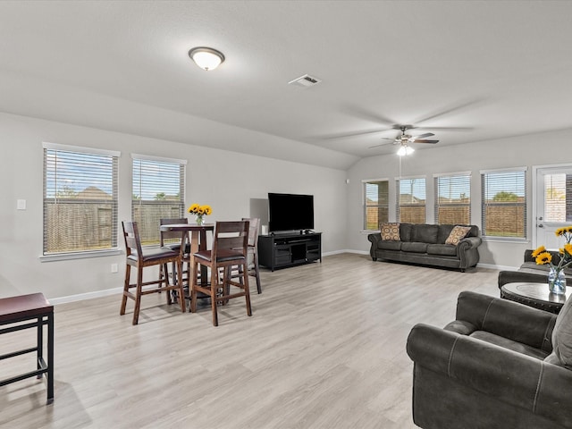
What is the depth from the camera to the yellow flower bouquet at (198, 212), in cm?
416.4
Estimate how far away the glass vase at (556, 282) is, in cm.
269.1
